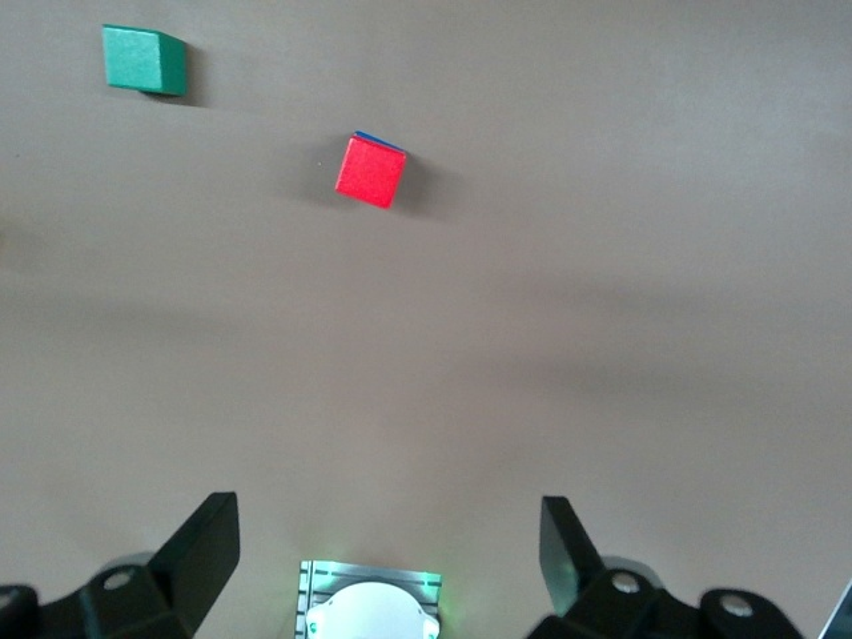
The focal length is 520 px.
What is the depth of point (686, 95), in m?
0.512
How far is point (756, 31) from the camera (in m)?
0.494
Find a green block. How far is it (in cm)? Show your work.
Location: (143, 59)
Opposite edges: (140, 91), (148, 29)
Apparent span = sqrt((148 - 140)**2 + (91 - 29)**2) = 63 px
Actual span ~ 5.2 cm
Depth = focal length * actual span / apparent span = 520 * 5.2 / 63 = 42.9 cm
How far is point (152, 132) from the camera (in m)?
0.516
